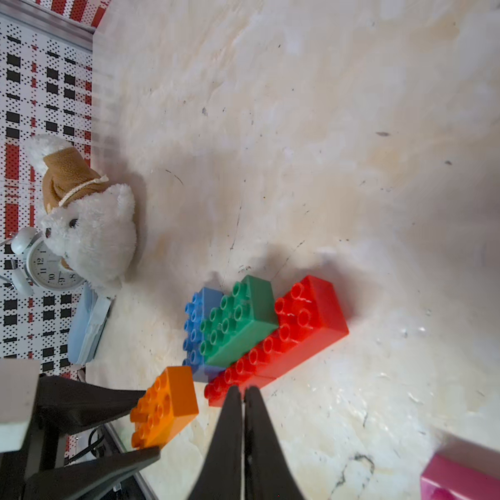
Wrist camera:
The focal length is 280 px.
Query: Which half of the photo could be discarded by mistake without losing the orange lego brick at pixel 167,408, left or right?
Result: right
Query: A person stands in front of the camera, facing it. Which of their hands, left or right, is farther from the orange lego brick at pixel 167,408?
Result: left
